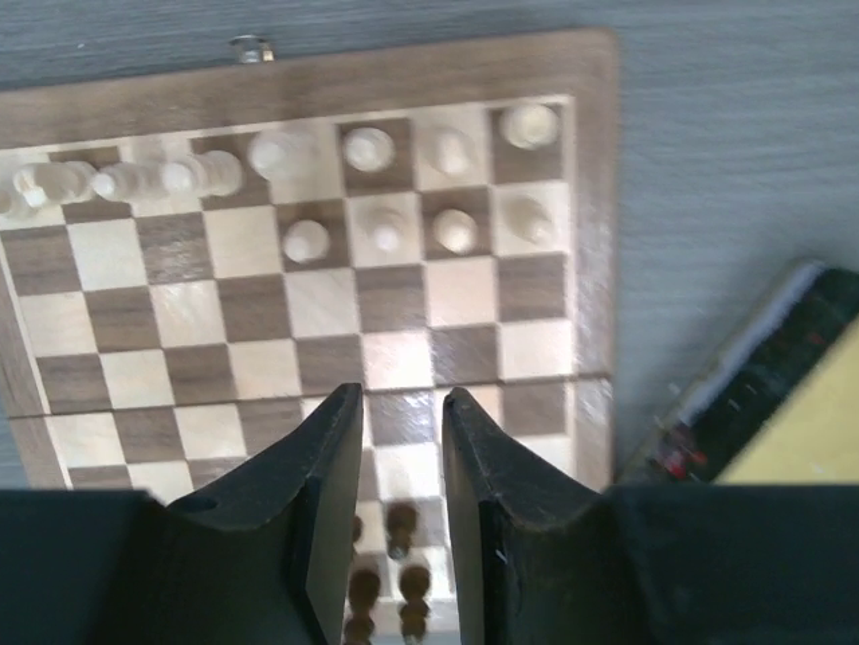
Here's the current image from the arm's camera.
Should you shift left or right to be lined up with the board at (173,341)? Use a full sentence. Answer: In the photo, the board at (173,341) is found to the left of the gripper.
How far ahead along the tool axis is the board at (173,341) from the TCP? (in centimeters) Use a full sentence. Answer: Ignoring sideways offset, the board at (173,341) is ahead of the fingertips along the gripper's axis by 8.4 centimetres.
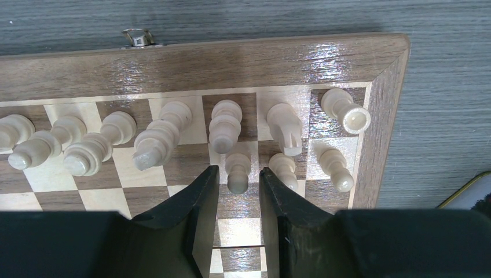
Should you shift left or right to be lined up with the board at (260,72)? Use a full sentence. Answer: In the photo, the board at (260,72) is found to the right of the gripper.
How far ahead along the tool axis is the board at (260,72) from the TCP? (in centimeters) Use a full sentence. Answer: Ignoring sideways offset, the board at (260,72) is ahead of the fingertips along the gripper's axis by 3.4 centimetres.
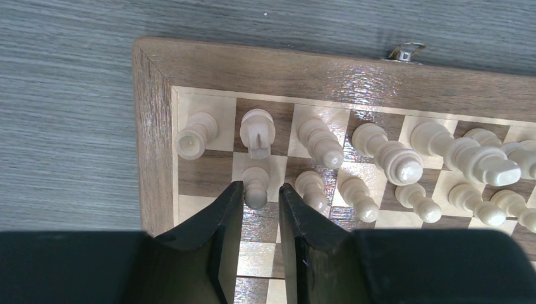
Should you shift left or right to be lined up with the pale chessmen at (397,159)? Use a full sentence. Answer: In the photo, the pale chessmen at (397,159) is found to the right of the gripper.
How far ahead along the tool axis is the board at (218,88) from the TCP? (in centimeters) Use a full sentence. Answer: Ignoring sideways offset, the board at (218,88) is ahead of the fingertips along the gripper's axis by 3.5 centimetres.
